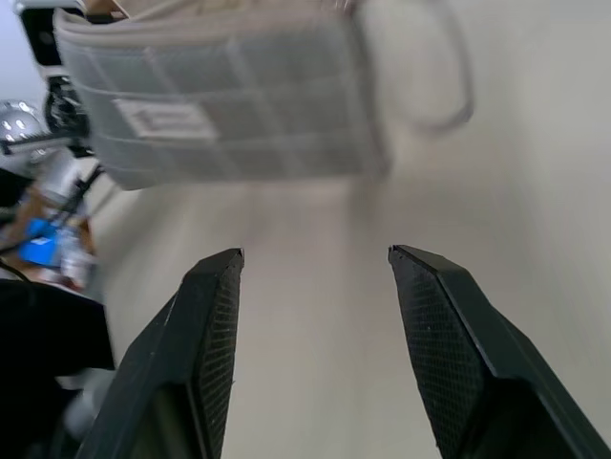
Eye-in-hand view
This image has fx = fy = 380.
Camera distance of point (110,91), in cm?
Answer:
It's about 21.2 centimeters away.
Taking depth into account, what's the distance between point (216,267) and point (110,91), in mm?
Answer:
Roughly 182 millimeters.
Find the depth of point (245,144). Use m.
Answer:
0.215 meters, roughly.
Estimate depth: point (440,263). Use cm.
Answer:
7.9 centimeters, roughly.
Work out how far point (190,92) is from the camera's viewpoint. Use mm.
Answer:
194 millimeters, roughly.
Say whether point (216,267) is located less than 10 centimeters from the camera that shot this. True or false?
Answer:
true
